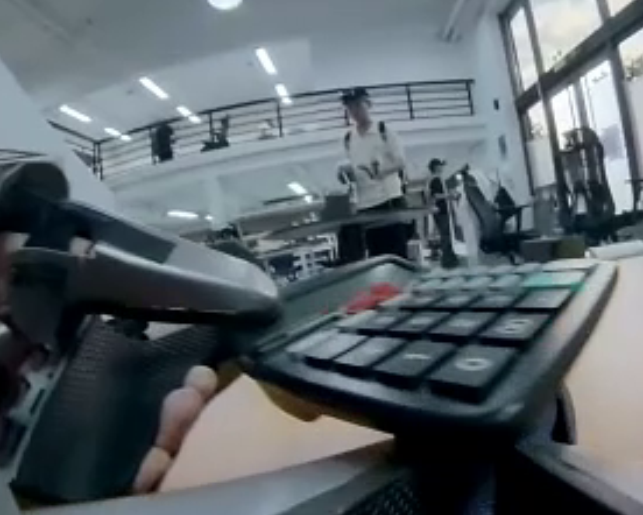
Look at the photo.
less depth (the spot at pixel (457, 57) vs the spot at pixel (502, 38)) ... The spot at pixel (502, 38).
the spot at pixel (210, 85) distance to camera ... 6.40 m.
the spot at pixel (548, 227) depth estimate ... 4.07 m.
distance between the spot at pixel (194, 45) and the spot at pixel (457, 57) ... 4.63 m.
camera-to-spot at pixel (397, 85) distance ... 5.81 m.
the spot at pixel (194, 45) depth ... 6.00 m.
